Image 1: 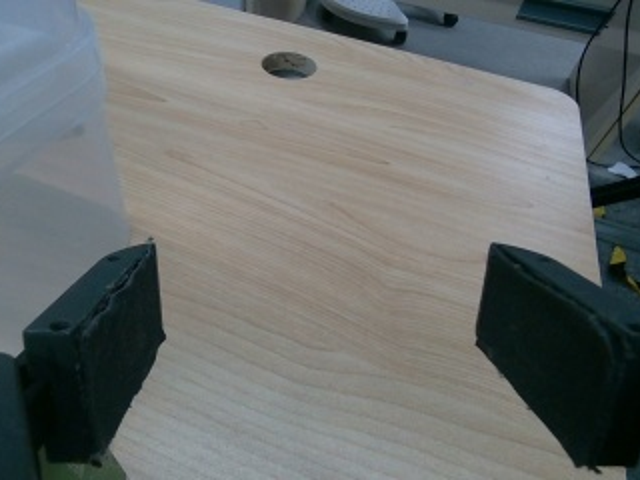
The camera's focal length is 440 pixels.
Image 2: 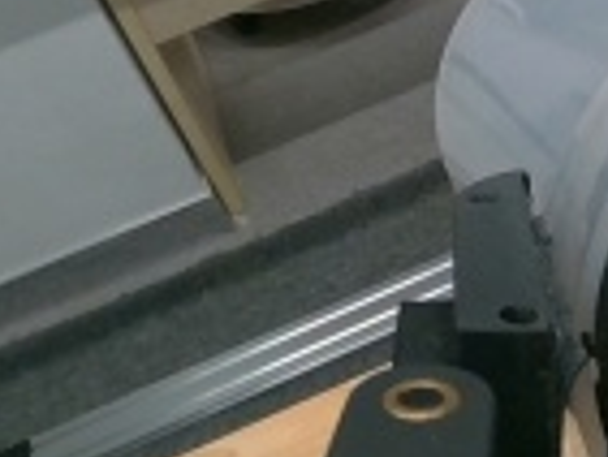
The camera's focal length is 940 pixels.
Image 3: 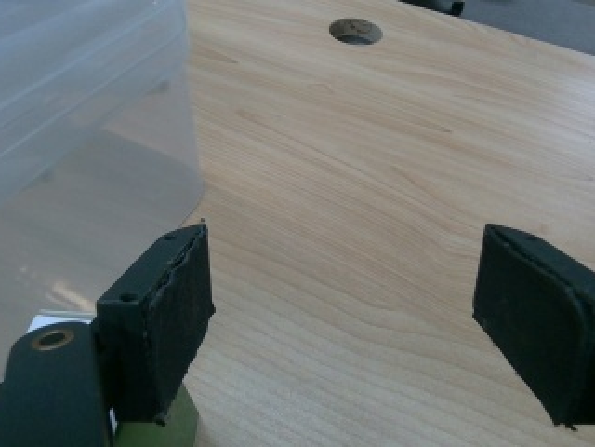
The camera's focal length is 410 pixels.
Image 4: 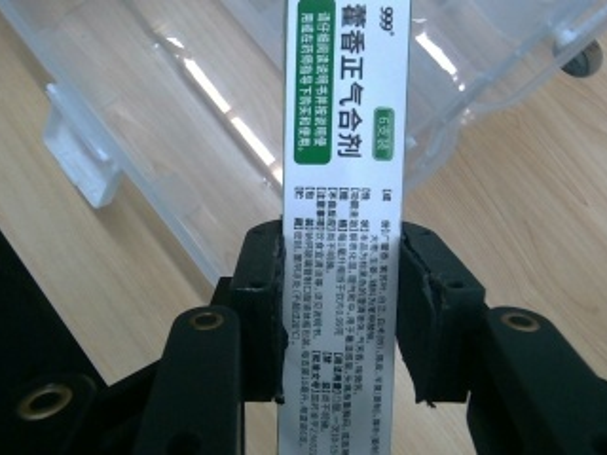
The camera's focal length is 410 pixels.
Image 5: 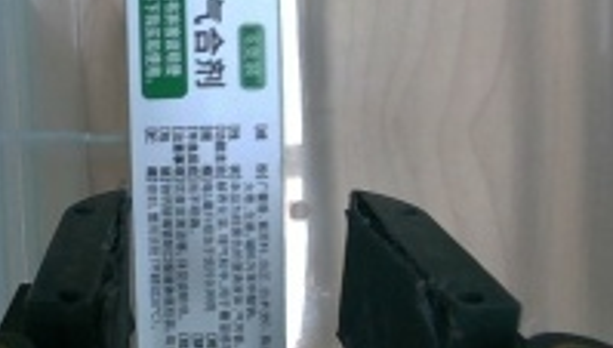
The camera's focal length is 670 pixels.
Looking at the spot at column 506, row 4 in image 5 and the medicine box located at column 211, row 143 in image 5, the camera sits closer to the medicine box located at column 211, row 143 in image 5.
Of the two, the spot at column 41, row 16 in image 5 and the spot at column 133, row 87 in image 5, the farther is the spot at column 41, row 16 in image 5.
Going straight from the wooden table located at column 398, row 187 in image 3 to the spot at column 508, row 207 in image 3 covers 6.9cm.
